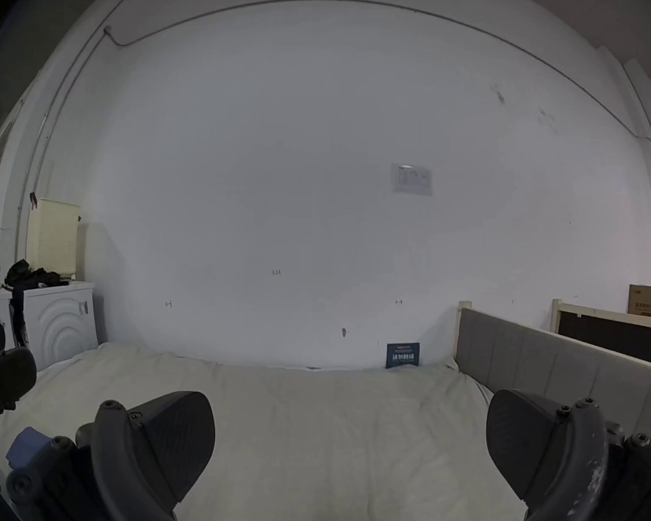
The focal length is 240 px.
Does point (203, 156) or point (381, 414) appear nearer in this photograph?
point (381, 414)

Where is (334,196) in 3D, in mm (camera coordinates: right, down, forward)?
(39, -314, 1184)

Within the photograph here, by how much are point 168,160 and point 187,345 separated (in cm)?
107.1

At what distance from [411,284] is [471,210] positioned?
548 mm

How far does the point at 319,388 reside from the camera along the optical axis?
887mm

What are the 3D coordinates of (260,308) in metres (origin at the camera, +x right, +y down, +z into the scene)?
(-0.327, 0.231, 1.172)

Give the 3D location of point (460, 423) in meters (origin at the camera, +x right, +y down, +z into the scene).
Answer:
(0.399, 0.499, 0.553)

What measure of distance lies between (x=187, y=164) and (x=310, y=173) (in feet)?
2.39

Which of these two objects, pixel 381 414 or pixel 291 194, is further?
pixel 291 194

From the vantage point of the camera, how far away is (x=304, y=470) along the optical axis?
435mm

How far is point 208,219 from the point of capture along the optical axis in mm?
1196

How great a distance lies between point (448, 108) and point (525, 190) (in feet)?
2.33

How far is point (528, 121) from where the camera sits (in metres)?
1.18

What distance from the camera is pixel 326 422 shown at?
64.8 cm

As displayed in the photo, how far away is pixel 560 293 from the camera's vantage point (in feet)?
3.70

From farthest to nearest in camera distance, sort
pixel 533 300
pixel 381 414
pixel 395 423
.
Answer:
pixel 533 300
pixel 381 414
pixel 395 423

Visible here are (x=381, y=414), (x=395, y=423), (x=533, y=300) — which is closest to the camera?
(x=395, y=423)

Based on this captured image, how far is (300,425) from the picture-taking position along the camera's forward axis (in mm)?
628

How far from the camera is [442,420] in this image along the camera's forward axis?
59.1 centimetres

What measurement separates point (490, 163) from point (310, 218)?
1.12 m

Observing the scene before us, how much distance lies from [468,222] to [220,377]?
1.44 m

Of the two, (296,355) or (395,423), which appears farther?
(296,355)

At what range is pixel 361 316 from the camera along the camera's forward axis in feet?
3.81
